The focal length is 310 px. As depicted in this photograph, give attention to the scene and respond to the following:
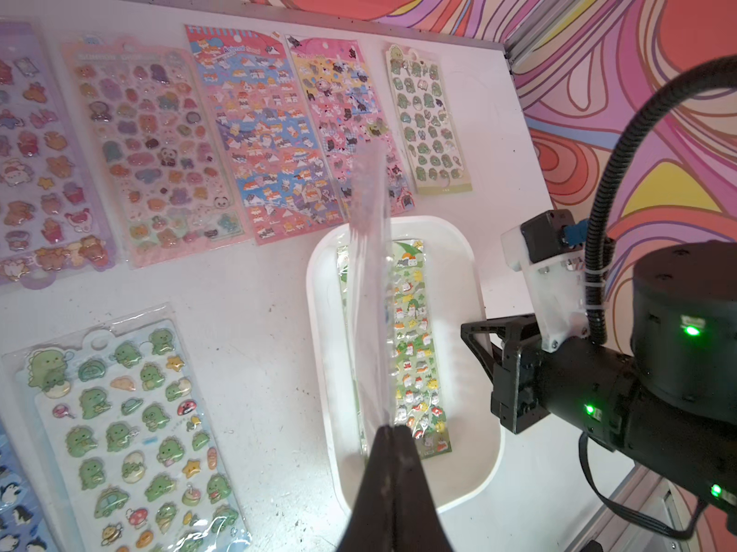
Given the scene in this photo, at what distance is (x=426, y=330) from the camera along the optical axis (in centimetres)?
35.9

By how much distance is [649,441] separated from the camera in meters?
0.172

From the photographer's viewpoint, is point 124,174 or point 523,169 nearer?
point 124,174

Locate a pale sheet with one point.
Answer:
(370, 286)

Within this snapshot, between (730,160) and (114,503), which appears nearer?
(114,503)

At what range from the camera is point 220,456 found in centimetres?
27.2

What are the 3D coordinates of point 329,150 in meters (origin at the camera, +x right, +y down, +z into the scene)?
(-0.043, -0.135, 0.357)

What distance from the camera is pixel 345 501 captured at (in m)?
0.265

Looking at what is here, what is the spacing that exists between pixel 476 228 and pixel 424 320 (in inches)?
6.16

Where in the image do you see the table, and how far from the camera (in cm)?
[257,296], 30.2 cm

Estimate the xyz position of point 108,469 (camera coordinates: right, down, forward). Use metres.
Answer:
(-0.192, 0.134, 0.244)

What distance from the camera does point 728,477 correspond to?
0.142 meters

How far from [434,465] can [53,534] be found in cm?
30.3

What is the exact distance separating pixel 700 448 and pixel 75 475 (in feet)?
1.298

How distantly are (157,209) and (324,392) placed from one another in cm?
21.2

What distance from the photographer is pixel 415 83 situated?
1.394 ft

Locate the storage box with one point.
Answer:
(324, 344)

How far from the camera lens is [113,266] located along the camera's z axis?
26.4cm

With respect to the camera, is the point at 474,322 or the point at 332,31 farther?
the point at 332,31

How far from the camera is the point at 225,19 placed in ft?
1.098
